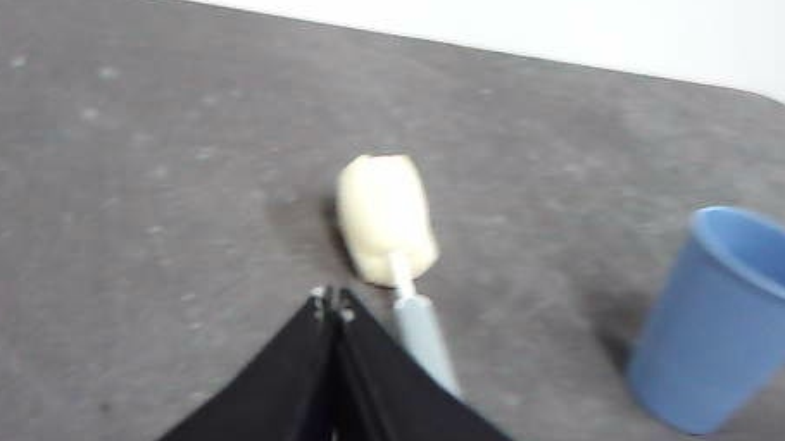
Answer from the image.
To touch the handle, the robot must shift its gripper 0.045 m to the right, 0.155 m down and 0.245 m forward.
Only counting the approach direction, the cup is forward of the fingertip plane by 0.224 m.
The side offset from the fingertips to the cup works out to 0.205 m to the right.
